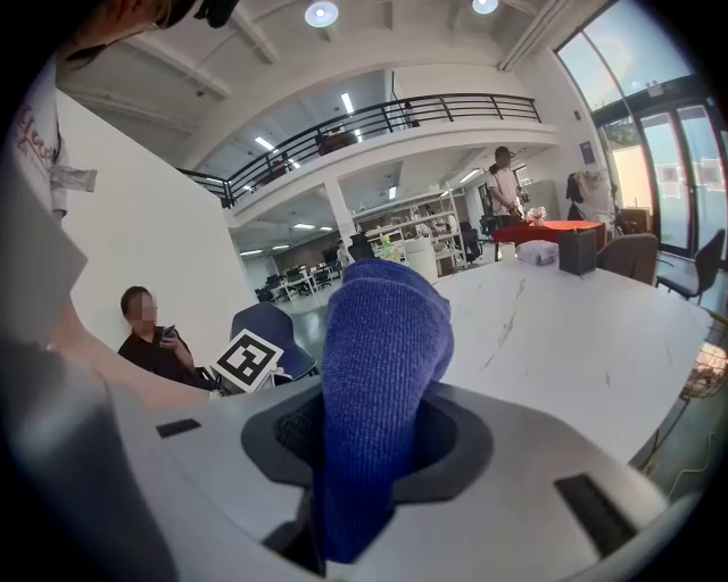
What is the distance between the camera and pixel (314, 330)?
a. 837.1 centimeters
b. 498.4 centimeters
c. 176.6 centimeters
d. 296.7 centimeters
d
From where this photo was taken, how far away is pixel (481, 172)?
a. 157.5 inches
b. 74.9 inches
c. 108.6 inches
a
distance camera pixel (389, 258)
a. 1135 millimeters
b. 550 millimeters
b
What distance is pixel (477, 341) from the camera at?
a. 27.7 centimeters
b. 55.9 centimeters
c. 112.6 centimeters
a
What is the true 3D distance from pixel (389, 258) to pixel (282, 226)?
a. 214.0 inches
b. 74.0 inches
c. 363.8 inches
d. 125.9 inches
a
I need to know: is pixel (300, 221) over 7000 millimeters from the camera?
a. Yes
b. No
b
